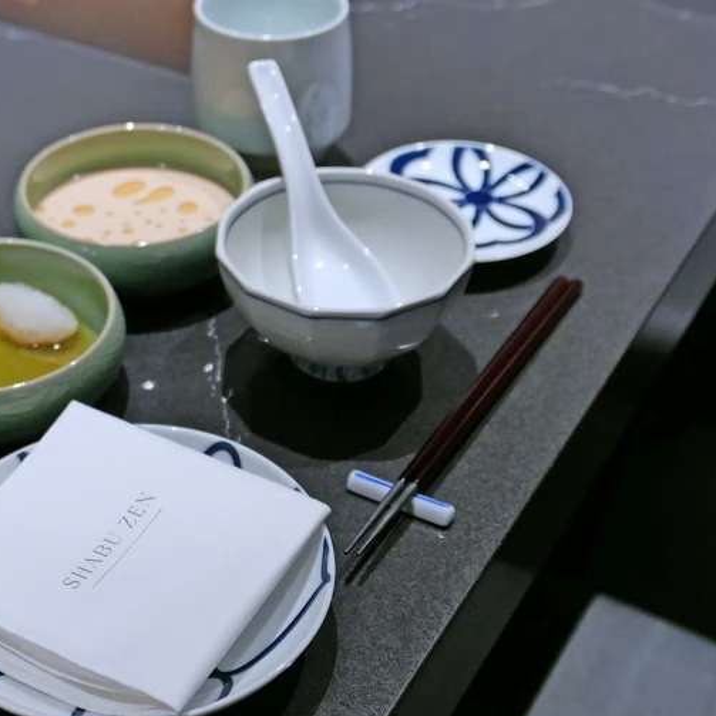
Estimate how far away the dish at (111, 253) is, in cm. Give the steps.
Edge pixels: (15, 185), (250, 185)
Actual size: about 12.5 cm
Size in pixels = 250 - 15 = 235 px
Focal length: about 1180 px
Depth = focal length * actual size / size in pixels = 1180 * 12.5 / 235 = 62.8 cm
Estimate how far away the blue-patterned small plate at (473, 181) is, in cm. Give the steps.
Edge pixels: (366, 165), (572, 213)
Actual size: about 11.8 cm
Size in pixels = sqrt((572 - 366)^2 + (213 - 165)^2) = 212 px
Depth = focal length * actual size / size in pixels = 1180 * 11.8 / 212 = 65.7 cm
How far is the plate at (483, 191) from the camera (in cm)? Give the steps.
Edge pixels: (366, 165), (572, 213)
Actual size: about 11.8 cm
Size in pixels = sqrt((572 - 366)^2 + (213 - 165)^2) = 212 px
Depth = focal length * actual size / size in pixels = 1180 * 11.8 / 212 = 65.7 cm
